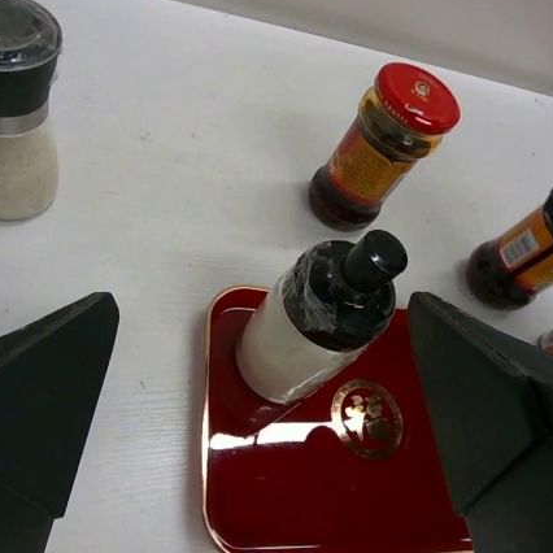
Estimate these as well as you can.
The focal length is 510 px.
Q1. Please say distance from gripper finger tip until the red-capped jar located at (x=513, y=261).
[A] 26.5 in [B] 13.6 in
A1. B

